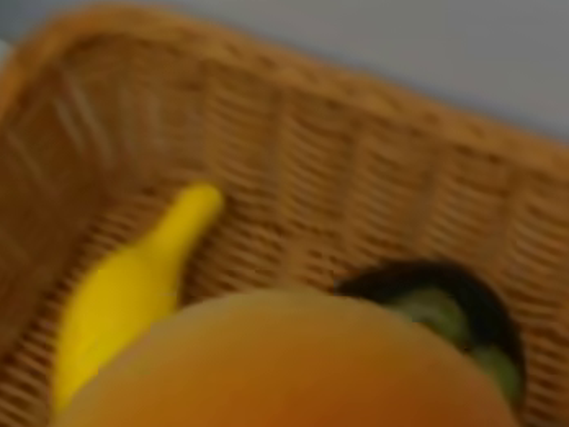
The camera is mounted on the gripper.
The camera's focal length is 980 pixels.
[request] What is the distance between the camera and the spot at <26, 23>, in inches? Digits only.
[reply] 14.4
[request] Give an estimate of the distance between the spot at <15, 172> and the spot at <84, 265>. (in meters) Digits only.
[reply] 0.046
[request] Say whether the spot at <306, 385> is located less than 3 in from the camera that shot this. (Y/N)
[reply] N
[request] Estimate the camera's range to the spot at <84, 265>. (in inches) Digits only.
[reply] 12.6
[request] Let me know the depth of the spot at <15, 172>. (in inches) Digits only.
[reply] 11.4
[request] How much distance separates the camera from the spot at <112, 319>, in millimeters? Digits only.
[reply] 280
